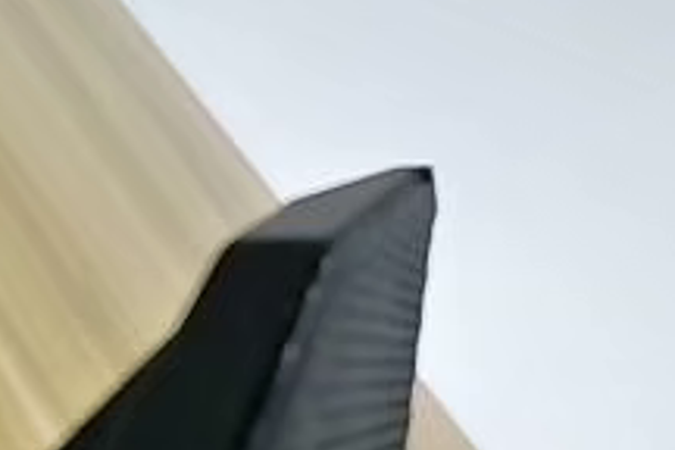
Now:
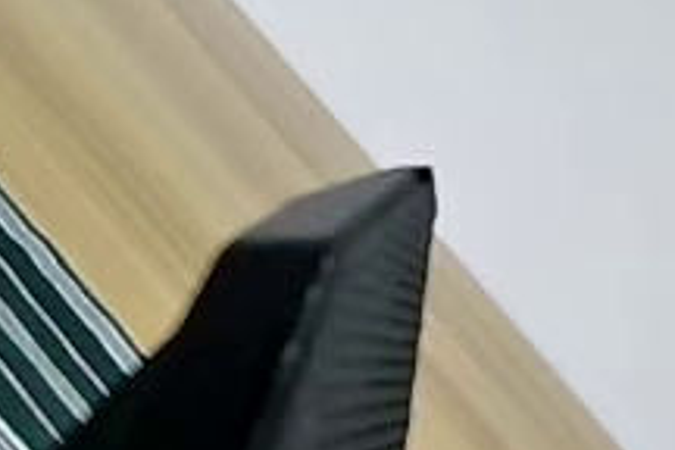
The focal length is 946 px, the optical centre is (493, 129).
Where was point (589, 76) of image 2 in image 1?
out of view
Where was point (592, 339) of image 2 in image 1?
out of view
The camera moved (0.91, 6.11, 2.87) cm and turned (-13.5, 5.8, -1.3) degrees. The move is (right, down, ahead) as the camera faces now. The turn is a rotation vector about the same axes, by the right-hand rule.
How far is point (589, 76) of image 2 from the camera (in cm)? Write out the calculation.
In image 1: out of view, so can't triangulate
Depth by eye ≈ 62.4 cm
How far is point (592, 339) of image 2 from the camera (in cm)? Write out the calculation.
In image 1: out of view, so can't triangulate
Depth by eye ≈ 64.1 cm
